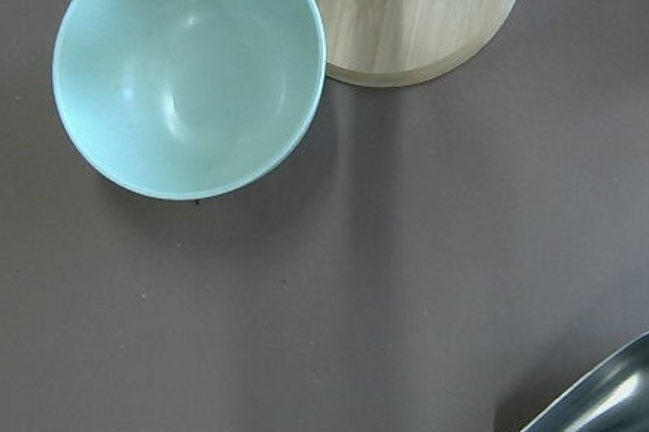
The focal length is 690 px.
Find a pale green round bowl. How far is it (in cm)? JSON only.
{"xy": [192, 45], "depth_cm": 37.7}
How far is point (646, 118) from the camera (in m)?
0.361
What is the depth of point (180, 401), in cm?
37.1
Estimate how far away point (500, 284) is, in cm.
36.0
